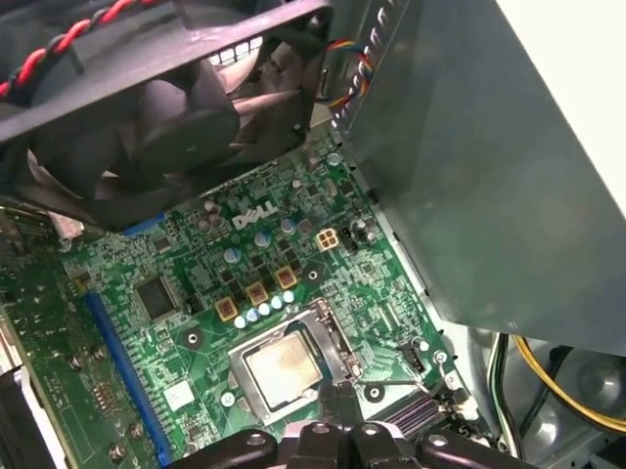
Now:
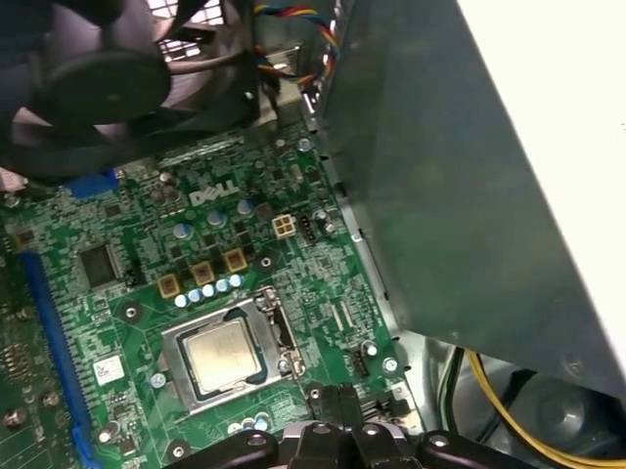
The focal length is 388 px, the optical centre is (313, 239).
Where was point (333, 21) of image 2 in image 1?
[366, 47]
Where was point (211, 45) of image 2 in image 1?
[257, 83]
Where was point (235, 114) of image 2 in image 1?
[283, 144]
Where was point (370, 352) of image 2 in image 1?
[422, 347]
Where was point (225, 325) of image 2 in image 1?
[284, 340]
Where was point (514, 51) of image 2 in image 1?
[577, 82]
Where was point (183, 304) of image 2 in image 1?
[242, 324]
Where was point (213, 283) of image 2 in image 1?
[268, 301]
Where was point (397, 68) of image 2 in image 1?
[447, 93]
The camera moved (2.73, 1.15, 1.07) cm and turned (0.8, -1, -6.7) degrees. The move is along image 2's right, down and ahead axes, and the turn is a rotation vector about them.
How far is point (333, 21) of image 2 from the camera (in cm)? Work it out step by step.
In image 1: (366, 47)
Lens distortion: small
Without the rotation = (366, 47) rotated by (-0.8, 1, 6.7) degrees = (394, 61)
Parallax in x = 394 − 333 = 61 px
Pixels from centre = 394 − 313 = 81 px
Depth = (focal length × move right − pixels from centre × move ahead) ÷ parallax = (388 × 2.73 − 81 × 1.07) ÷ 61 = (1059.24 − 86.67) ÷ 61 = 972.57 ÷ 61 = 15.9 cm
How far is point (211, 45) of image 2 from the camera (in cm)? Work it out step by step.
In image 1: (257, 83)
Lens distortion: small
Without the rotation = (257, 83) rotated by (-0.8, 1, 6.7) degrees = (282, 85)
Parallax in x = 282 − 211 = 71 px
Pixels from centre = 282 − 313 = -31 px
Depth = (focal length × move right − pixels from centre × move ahead) ÷ parallax = (388 × 2.73 − (-31) × 1.07) ÷ 71 = (1059.24 − (-33.17)) ÷ 71 = 1092.41 ÷ 71 = 15.4 cm
